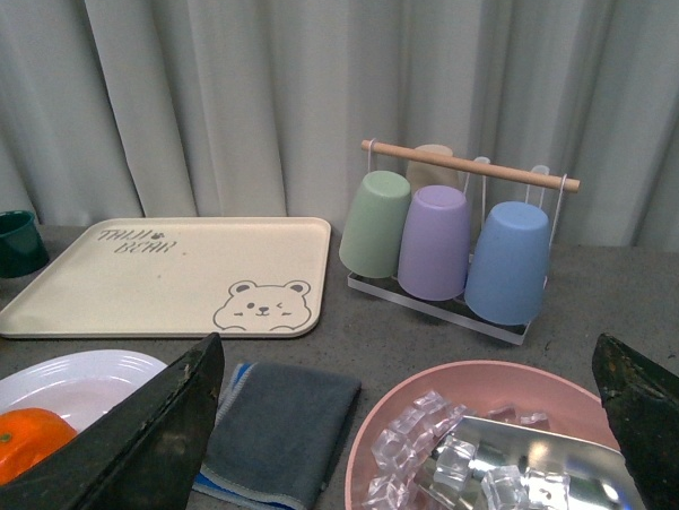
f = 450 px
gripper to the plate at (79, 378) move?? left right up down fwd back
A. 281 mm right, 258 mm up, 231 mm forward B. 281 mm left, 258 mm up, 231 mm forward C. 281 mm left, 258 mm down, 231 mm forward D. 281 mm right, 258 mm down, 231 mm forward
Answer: C
